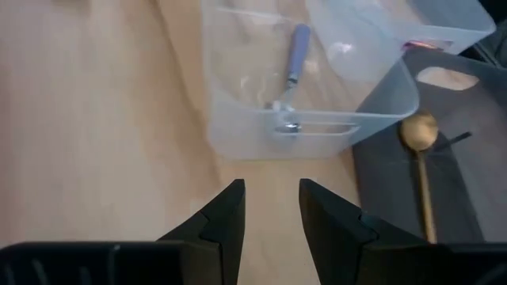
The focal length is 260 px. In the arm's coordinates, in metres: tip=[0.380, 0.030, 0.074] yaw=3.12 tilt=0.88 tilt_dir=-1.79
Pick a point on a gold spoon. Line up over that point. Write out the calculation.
Gold spoon: at (419, 158)
Going straight down, the gripper lands at: (238, 225)
Error right in the image ≈ 0.177 m
Error up in the image ≈ 0.072 m
Image right, in the arm's axes = (cos(yaw), sin(yaw)) = (cos(3.12), sin(3.12)) = (-1.000, 0.022)
Image up, in the arm's axes = (-sin(yaw), cos(yaw)) = (-0.022, -1.000)
Move = error right × image right + error up × image up = 0.177 × (-1.000, 0.022) + 0.072 × (-0.022, -1.000) = (-0.179, -0.068) m
Target = tip + move = (0.380, 0.030) + (-0.179, -0.068) = (0.201, -0.038) m
Length of the move = √((-0.179)² + (-0.068)²) = 0.191 m
Already lined up (within 0.02 m)? 0.191 ≥ 0.02, so no
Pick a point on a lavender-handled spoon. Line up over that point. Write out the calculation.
Lavender-handled spoon: at (292, 71)
Going straight down, the gripper lands at: (238, 225)
Error right in the image ≈ 0.048 m
Error up in the image ≈ 0.150 m
Image right, in the arm's axes = (cos(yaw), sin(yaw)) = (cos(3.12), sin(3.12)) = (-1.000, 0.022)
Image up, in the arm's axes = (-sin(yaw), cos(yaw)) = (-0.022, -1.000)
Move = error right × image right + error up × image up = 0.048 × (-1.000, 0.022) + 0.150 × (-0.022, -1.000) = (-0.051, -0.149) m
Target = tip + move = (0.380, 0.030) + (-0.051, -0.149) = (0.329, -0.119) m
Length of the move = √((-0.051)² + (-0.149)²) = 0.157 m
Already lined up (within 0.02 m)? 0.157 ≥ 0.02, so no
